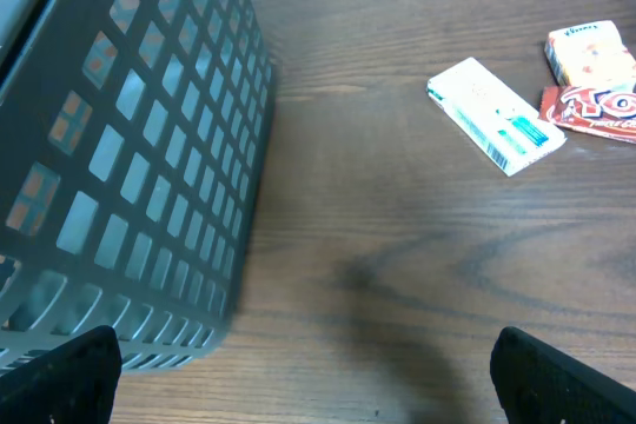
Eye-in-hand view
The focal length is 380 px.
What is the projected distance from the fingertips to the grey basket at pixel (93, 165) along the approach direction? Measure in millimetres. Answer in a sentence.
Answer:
Looking down the gripper's axis, the fingertips are behind the grey basket at pixel (93, 165) by 89 mm.
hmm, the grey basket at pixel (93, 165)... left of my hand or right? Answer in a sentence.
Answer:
Relative to the end effector, the grey basket at pixel (93, 165) falls on the left.
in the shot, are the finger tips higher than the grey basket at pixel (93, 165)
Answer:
No.
